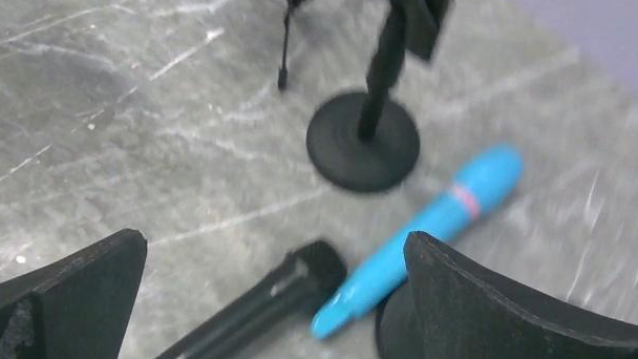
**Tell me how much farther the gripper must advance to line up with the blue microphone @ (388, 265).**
~4.3 in

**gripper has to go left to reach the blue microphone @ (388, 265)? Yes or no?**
no

